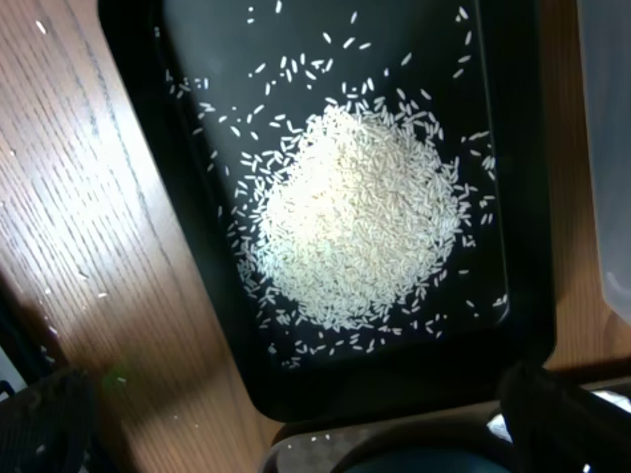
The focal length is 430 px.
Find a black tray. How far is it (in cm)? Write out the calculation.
Pixel: (186, 36)
Edges: (176, 209), (546, 188)
Size in pixels = sqrt((546 - 176)**2 + (209 - 188)**2) = 371 px
Actual size ~ 20.0 cm
Distance from the camera = focal length * actual size / size in pixels = 430 * 20.0 / 371 = 23.2 cm
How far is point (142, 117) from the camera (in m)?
0.213
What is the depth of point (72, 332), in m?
0.307
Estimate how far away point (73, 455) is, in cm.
8.7
